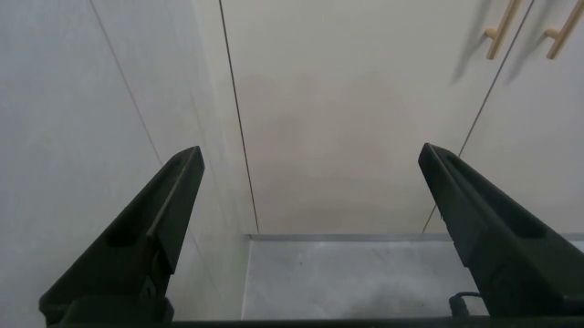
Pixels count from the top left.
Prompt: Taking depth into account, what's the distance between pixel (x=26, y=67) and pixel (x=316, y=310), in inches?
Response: It comes to 27.3 in.

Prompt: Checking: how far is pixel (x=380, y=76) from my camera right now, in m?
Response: Its depth is about 0.421 m.

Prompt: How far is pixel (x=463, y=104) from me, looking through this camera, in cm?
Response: 45.6 cm.

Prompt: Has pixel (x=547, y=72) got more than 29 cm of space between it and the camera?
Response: Yes

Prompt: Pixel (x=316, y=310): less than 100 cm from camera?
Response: Yes

